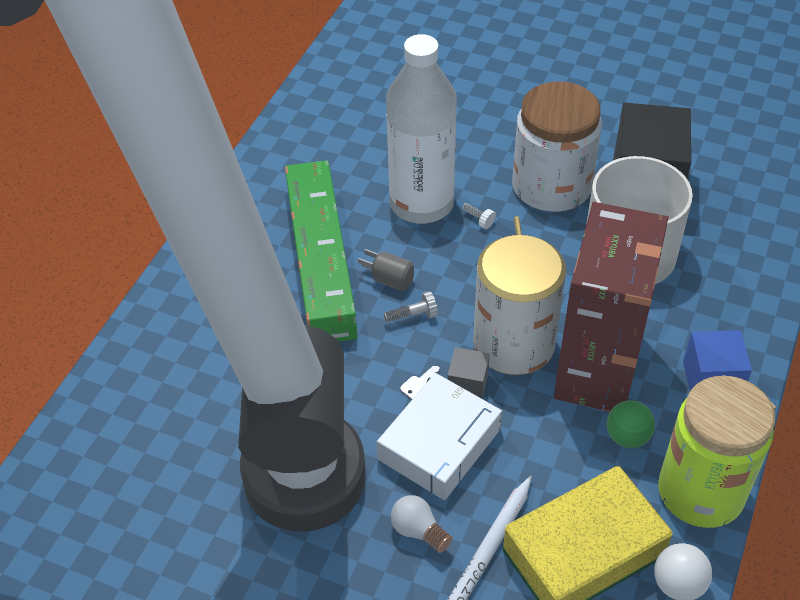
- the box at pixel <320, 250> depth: 1068 mm
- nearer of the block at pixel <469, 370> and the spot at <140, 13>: the spot at <140, 13>
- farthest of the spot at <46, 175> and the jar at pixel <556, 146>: the spot at <46, 175>
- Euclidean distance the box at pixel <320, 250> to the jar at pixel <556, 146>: 241 mm
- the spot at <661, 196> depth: 1096 mm
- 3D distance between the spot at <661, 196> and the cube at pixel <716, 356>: 190 mm
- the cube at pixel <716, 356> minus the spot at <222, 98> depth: -1265 mm
